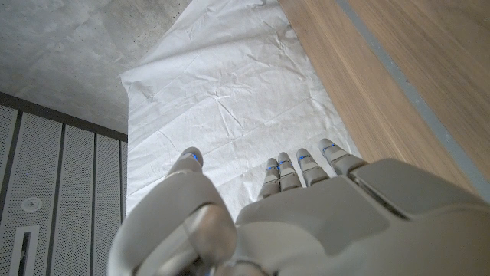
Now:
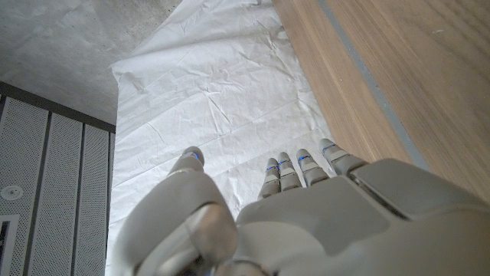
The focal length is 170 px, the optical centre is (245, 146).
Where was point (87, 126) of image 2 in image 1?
[99, 136]
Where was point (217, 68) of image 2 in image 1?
[225, 72]
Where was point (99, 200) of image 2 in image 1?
[113, 208]
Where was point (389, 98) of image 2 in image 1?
[423, 93]
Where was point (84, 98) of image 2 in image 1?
[95, 109]
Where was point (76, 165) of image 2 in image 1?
[90, 175]
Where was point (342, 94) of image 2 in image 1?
[362, 91]
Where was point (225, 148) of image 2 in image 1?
[238, 152]
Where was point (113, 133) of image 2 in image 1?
[125, 141]
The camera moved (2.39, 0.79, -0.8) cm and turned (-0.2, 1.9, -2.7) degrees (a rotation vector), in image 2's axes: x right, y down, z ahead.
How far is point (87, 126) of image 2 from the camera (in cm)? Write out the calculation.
Same point in image 1: (99, 136)
Lens distortion: small
Without the rotation = (99, 136) rotated by (0.2, -1.9, 2.7) degrees = (90, 128)
Shift in x = 90 - 87 = 3 px, too small to triangulate
Depth ~ 134.7 cm
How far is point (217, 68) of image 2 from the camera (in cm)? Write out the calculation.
Same point in image 1: (225, 72)
Lens distortion: small, but non-square pixels can throw off triangulation
Depth ~ 67.6 cm
